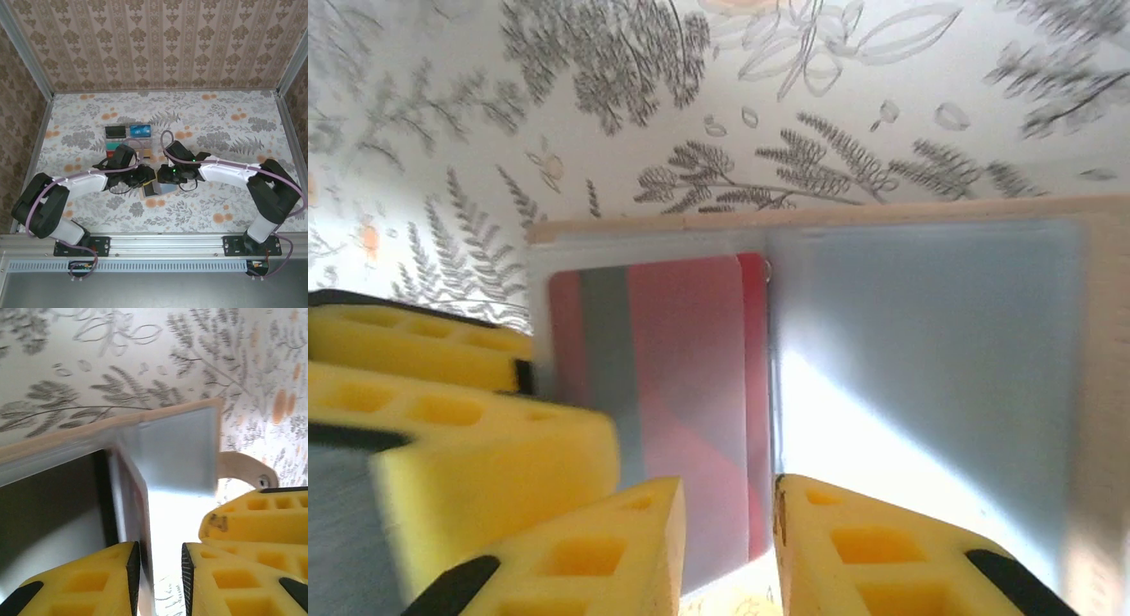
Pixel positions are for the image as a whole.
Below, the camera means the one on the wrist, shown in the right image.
What's the sideways correction so the jaws line up with the red plastic card near x=681, y=385? Use cm. Roughly is fine. Say it as you would aloud.
one centimetre to the left
What's the sideways correction so the jaws line up with the open tan bifold card holder near x=924, y=385? Use cm. Roughly is fine. Say it as you would aloud.
four centimetres to the right
How far must the end effector move forward until its tips are level with the red plastic card near x=681, y=385? Use cm. Roughly is fine. Say it as you would aloud.
two centimetres
To aim at the open tan bifold card holder near x=924, y=385, must I shift up or down in what my camera sees?
up
Say the depth of the open tan bifold card holder near x=924, y=385. Use cm. Roughly is fine. Say it as you would aloud.
eleven centimetres
